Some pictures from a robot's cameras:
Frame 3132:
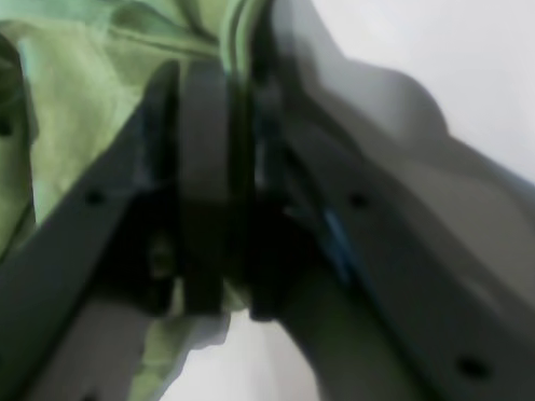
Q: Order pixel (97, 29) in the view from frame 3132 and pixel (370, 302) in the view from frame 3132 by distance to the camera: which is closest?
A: pixel (370, 302) in the view from frame 3132
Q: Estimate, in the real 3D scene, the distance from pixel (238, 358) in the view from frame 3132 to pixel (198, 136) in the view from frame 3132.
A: 0.081 m
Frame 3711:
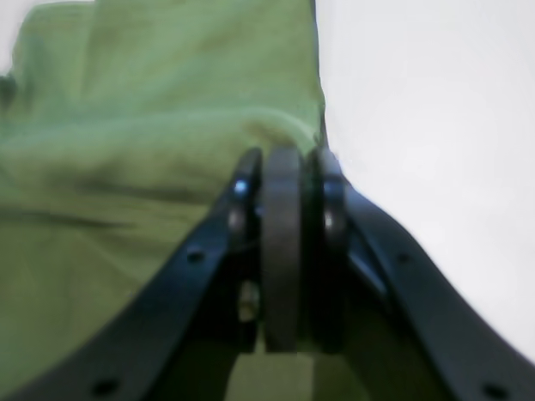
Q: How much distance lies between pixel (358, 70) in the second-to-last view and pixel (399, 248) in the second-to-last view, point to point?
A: 0.045 m
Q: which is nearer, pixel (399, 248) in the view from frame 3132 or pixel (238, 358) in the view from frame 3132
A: pixel (399, 248) in the view from frame 3132
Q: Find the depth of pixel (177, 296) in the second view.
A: 0.076 m
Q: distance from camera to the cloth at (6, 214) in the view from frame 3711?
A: 0.207 m
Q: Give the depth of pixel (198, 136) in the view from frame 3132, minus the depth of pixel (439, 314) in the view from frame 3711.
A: 0.025 m
